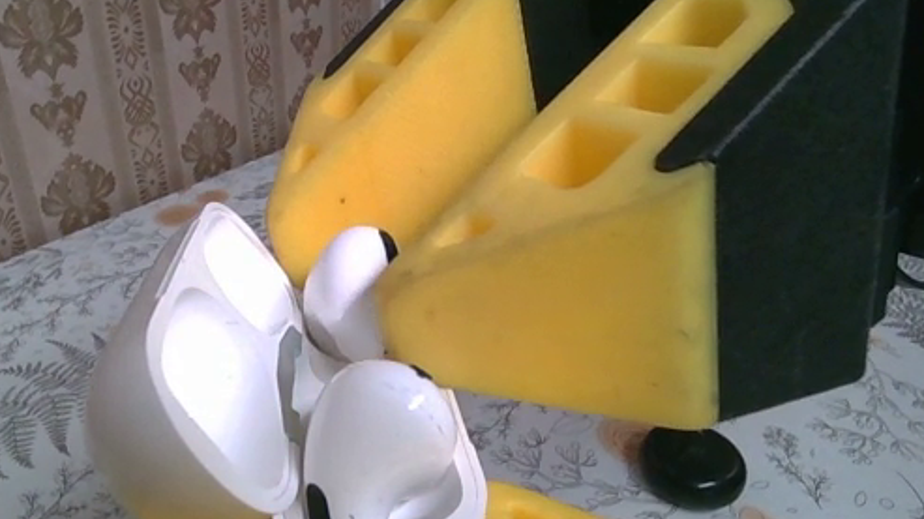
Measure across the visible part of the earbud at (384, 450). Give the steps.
True size ~ 1.4 cm
Endpoints: (304, 450), (454, 450)
Size in the image = 454 - 304 = 150 px
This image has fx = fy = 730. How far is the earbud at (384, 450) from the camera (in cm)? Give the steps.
Depth = focal length * true size / size in the image = 730 * 1.4 / 150 = 6.8 cm
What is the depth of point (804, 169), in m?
0.08
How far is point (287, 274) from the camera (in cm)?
11.2
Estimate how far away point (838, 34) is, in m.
0.07
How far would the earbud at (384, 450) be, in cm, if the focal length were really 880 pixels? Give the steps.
Depth = focal length * true size / size in the image = 880 * 1.4 / 150 = 8.2 cm
